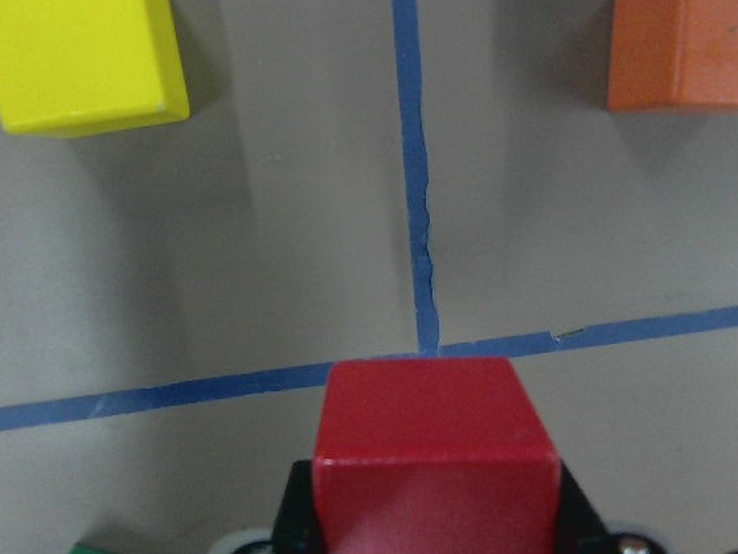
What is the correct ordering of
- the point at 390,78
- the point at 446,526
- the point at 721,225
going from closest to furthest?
the point at 446,526, the point at 390,78, the point at 721,225

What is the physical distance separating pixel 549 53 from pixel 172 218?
6.14 inches

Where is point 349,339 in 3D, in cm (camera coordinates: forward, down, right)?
(24.6, 2.5, -0.8)

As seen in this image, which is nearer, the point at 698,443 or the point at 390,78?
the point at 390,78

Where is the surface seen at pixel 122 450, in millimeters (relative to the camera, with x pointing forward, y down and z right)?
(248, 69, -99)

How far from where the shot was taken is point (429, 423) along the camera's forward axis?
0.136m

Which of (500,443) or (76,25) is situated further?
(76,25)

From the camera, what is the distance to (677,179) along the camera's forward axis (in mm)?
245

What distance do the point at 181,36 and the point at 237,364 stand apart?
0.124m

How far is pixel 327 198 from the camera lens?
23.4 cm

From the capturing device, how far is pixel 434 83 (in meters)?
0.229

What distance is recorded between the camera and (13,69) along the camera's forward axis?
174 mm

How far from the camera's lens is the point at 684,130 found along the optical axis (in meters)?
0.241

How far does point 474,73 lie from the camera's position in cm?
23.0

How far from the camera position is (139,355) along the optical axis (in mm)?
241

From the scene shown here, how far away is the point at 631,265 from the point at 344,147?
127 mm

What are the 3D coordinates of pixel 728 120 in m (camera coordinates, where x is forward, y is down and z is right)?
(0.242, -0.063, 0.144)

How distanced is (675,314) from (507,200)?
0.294 feet

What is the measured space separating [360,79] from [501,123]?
57 mm

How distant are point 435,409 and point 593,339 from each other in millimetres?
138

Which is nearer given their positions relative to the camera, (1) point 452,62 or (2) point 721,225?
(1) point 452,62

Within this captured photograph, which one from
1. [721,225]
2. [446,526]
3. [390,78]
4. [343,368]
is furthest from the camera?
[721,225]

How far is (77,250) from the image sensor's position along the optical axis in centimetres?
23.1
